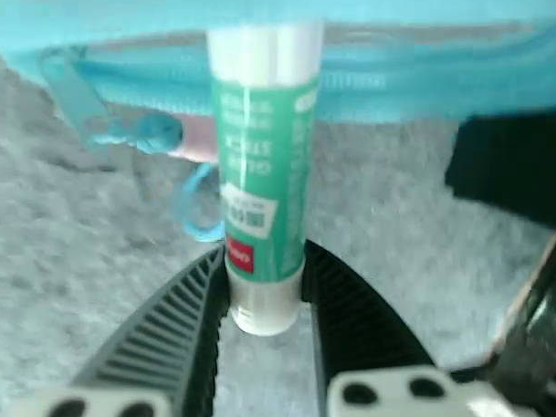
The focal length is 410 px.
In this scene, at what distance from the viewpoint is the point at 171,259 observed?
0.238m

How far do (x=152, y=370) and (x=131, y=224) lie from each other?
0.162 meters

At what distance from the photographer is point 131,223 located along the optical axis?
23.2cm

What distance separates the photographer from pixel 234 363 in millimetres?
259

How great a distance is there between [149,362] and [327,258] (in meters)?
0.055

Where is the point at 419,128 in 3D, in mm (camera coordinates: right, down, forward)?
(70, -40, 204)

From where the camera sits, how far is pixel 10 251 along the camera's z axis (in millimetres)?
242

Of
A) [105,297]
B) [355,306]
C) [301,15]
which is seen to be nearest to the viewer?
[301,15]

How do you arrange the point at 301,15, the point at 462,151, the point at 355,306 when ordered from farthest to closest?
the point at 462,151
the point at 355,306
the point at 301,15

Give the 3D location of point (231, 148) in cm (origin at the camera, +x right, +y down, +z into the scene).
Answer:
(-1.0, -1.2, 8.5)

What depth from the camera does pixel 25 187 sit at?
228mm

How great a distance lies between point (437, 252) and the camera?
0.226m

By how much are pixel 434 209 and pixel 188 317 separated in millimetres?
161

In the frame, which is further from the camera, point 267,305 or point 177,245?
point 177,245

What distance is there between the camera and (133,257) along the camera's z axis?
0.238 meters

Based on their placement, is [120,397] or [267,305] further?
[267,305]

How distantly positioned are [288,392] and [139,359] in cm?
20.0

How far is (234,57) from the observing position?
0.073 meters

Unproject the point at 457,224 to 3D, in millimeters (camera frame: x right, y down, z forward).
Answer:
(96, 9, 220)

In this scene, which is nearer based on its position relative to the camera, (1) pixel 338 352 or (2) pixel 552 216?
(1) pixel 338 352

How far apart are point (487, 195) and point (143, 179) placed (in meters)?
0.181

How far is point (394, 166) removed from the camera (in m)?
0.212

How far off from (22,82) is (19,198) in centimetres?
6.3
